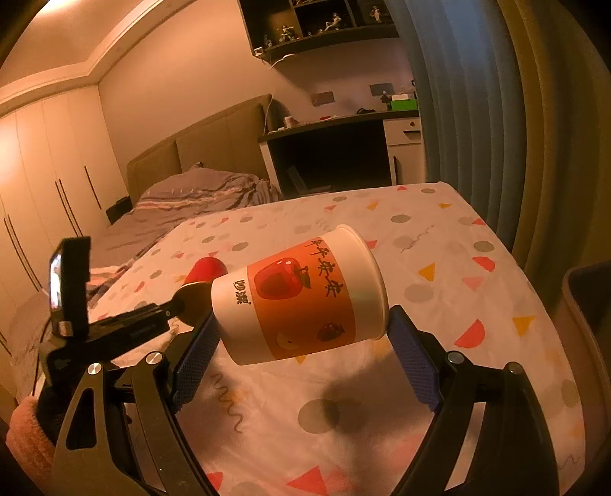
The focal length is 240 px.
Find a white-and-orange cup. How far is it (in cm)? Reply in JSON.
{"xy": [301, 301], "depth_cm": 9.7}
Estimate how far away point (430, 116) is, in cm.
83.0
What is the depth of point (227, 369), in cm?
19.8
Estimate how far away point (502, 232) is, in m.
0.397
